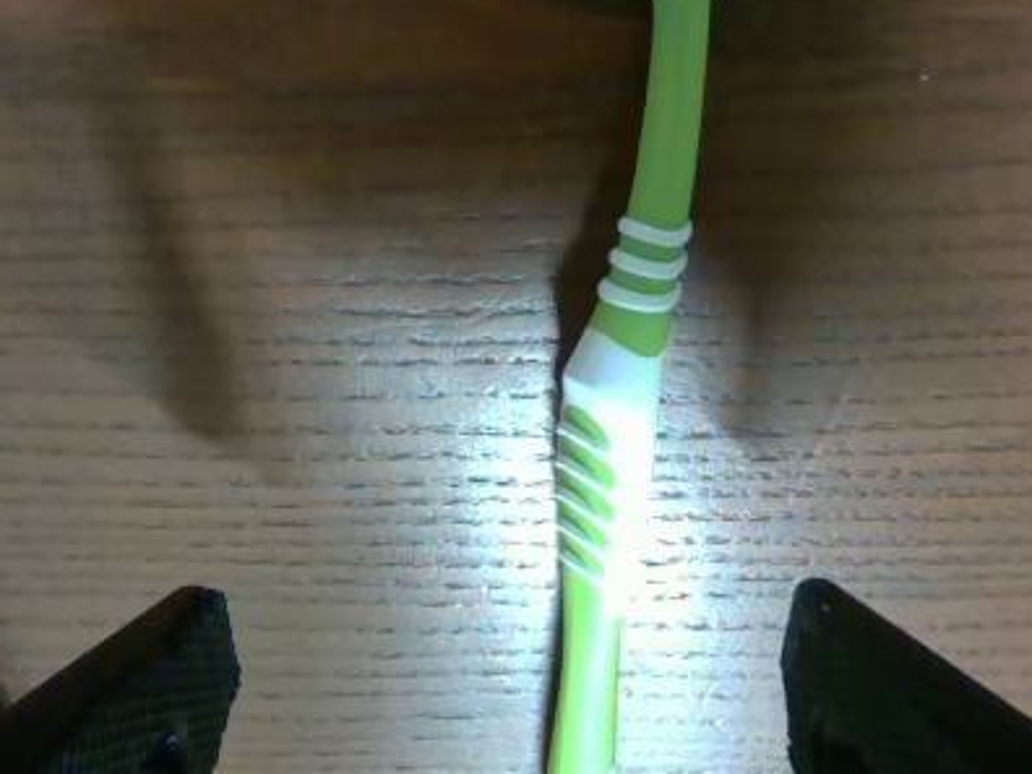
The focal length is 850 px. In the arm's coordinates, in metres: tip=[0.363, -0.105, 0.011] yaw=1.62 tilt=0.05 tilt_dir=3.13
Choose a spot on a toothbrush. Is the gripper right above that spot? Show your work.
Toothbrush: pixel (624, 381)
Where the gripper would land: (477, 514)
Error right in the picture ≈ 0.017 m
Error up in the picture ≈ 0.024 m
Picture right, in the arm's axes = (cos(yaw), sin(yaw)) = (cos(1.62), sin(1.62)) = (-0.049, 0.999)
Picture up, in the arm's axes = (-sin(yaw), cos(yaw)) = (-0.999, -0.049)
Move = error right × picture right + error up × picture up = 0.017 × (-0.049, 0.999) + 0.024 × (-0.999, -0.049) = (-0.025, 0.016) m
New position = tip + move = (0.363, -0.105) + (-0.025, 0.016) = (0.338, -0.089) m
Length of the move = √((-0.025)² + 0.016²) = 0.030 m
Lined up (within 0.02 m)? 0.030 ≥ 0.02, so no
